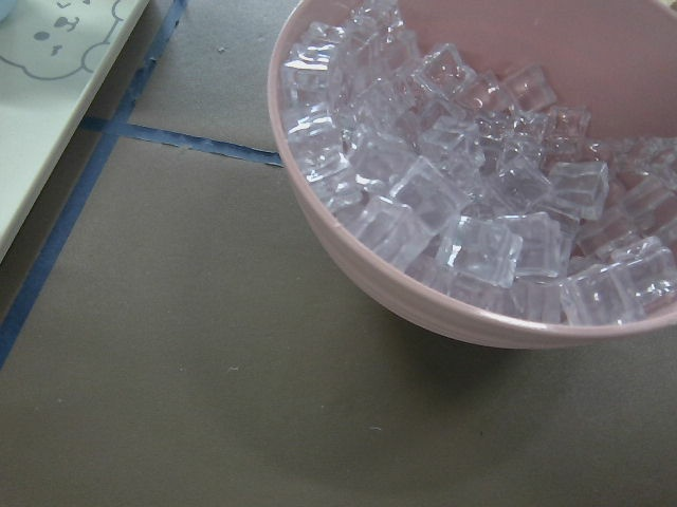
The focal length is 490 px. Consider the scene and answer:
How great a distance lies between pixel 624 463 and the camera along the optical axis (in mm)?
229

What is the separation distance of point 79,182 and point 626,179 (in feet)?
0.939

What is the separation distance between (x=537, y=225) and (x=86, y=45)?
0.298 m

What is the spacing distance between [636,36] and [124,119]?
0.283m

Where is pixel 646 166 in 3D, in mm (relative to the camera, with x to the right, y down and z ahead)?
(147, -43, 235)

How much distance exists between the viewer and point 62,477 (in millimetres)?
206

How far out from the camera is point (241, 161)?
0.290 m

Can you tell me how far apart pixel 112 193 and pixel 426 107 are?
0.574ft

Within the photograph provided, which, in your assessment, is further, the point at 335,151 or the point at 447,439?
the point at 447,439

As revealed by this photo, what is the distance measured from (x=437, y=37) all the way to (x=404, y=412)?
19.5 cm

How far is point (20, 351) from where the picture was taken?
8.97 inches

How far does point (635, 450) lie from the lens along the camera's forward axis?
9.12 inches

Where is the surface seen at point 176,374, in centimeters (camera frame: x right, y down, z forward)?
(-7.6, 5.5, 23.0)

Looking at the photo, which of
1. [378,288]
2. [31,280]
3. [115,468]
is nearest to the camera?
[378,288]

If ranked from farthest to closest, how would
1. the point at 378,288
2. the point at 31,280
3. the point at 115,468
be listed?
the point at 31,280 → the point at 115,468 → the point at 378,288

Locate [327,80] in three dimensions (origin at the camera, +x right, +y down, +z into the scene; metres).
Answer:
(-0.005, -0.072, 0.200)

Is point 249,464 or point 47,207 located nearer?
point 249,464

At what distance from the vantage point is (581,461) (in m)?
0.227

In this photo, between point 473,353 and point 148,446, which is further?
point 473,353

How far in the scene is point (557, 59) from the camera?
263mm

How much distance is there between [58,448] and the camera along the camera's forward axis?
0.691 feet

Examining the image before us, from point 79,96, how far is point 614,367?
338 millimetres

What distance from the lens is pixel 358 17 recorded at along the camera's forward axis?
0.231 meters
